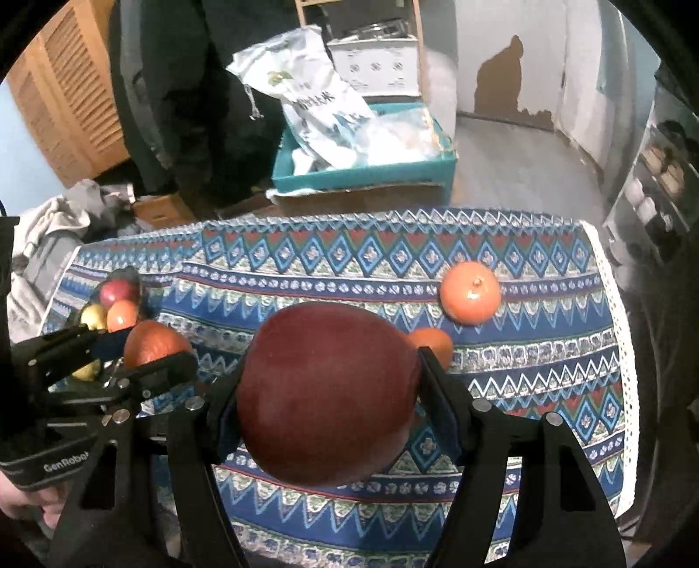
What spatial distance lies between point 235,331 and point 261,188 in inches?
27.86

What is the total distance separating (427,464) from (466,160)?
1165 mm

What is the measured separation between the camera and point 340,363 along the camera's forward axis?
71 mm

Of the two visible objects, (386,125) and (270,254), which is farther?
(386,125)

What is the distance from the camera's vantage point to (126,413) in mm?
61

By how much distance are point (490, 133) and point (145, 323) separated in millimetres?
1593

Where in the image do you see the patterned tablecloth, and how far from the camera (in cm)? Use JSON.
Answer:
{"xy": [546, 372], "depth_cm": 20.7}

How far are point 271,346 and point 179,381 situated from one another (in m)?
0.087

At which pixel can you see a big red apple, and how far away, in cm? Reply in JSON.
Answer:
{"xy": [328, 393], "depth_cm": 6.8}

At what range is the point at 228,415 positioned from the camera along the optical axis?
7.2 cm

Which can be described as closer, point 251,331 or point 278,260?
point 251,331

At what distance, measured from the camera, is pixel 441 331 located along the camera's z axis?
227 mm

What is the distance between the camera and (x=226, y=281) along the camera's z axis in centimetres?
33.1

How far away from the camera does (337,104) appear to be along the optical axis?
0.510 meters

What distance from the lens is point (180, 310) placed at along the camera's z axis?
0.303 meters

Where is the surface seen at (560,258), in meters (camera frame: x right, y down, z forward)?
(0.286, -0.031, 0.258)

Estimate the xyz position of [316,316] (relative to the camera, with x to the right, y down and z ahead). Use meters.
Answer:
(-0.007, 0.011, 0.086)

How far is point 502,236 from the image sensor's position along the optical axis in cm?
29.2

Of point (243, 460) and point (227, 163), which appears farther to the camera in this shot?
point (227, 163)
